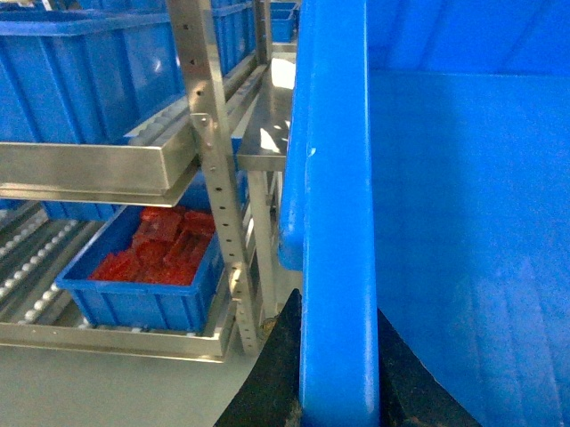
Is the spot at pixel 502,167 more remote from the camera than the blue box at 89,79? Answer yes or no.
no
